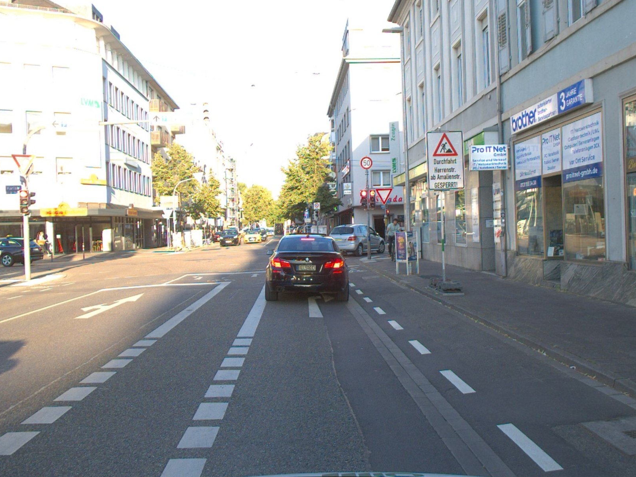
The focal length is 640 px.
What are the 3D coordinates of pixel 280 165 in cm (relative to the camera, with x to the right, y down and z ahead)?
(-366, -673, 6270)

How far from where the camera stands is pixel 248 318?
1161 centimetres

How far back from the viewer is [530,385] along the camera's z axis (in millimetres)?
6105

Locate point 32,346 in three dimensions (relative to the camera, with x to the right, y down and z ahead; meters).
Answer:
(-3.89, 1.40, 8.88)

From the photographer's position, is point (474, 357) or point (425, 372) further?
point (474, 357)

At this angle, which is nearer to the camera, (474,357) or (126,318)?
(474,357)

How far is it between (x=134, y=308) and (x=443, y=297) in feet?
20.8

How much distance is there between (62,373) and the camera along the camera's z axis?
722 centimetres

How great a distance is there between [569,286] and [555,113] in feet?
11.1

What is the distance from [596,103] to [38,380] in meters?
9.94

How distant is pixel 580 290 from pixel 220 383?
825 cm

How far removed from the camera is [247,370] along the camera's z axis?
7.24 metres

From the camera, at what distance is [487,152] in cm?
1603

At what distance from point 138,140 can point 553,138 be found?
5204 centimetres

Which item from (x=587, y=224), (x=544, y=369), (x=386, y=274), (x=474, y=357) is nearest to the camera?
(x=544, y=369)

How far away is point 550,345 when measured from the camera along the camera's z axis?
7543mm

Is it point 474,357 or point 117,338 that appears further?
point 117,338

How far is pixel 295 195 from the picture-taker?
63391mm

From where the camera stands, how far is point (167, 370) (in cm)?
729

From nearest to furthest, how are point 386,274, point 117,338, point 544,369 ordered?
point 544,369 < point 117,338 < point 386,274

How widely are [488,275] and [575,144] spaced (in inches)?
226

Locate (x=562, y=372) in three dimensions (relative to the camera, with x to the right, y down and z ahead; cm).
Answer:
(250, 130, 649)

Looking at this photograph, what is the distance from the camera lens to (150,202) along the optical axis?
213 feet
